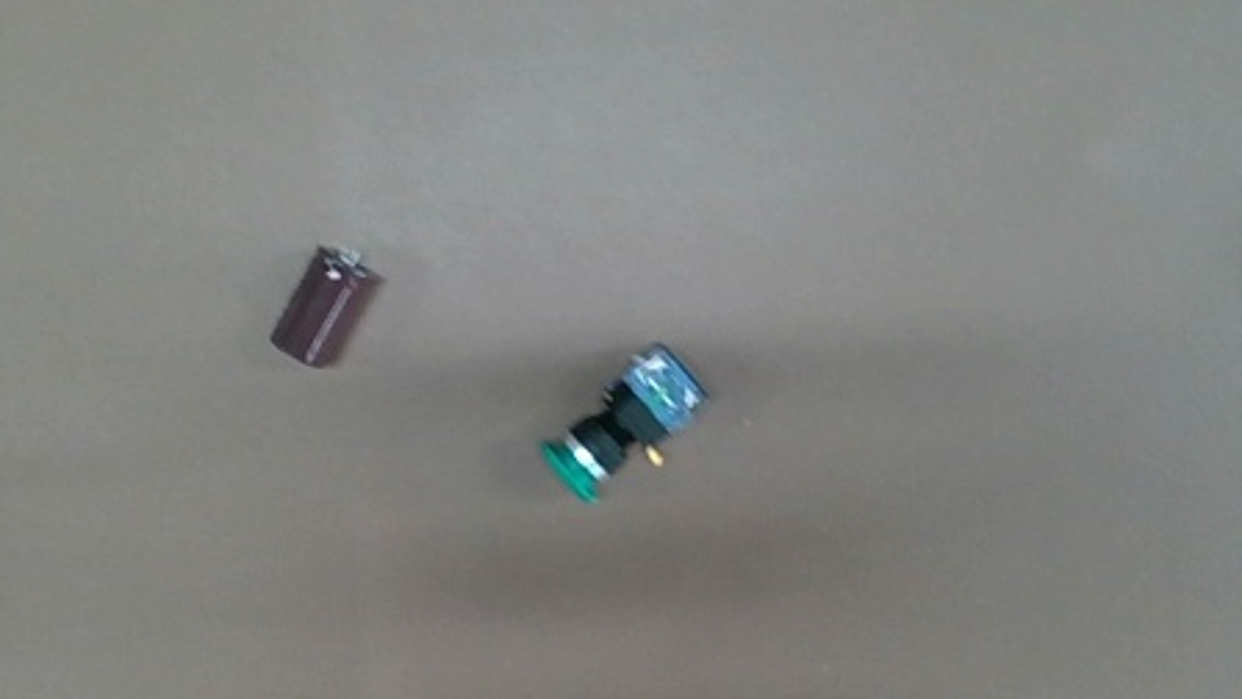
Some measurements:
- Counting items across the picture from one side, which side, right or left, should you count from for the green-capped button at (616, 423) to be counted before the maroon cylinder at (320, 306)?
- Right
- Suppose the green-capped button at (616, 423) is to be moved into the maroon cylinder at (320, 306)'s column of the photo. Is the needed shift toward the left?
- Yes
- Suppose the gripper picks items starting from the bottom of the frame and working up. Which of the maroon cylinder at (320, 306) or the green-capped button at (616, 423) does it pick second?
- The maroon cylinder
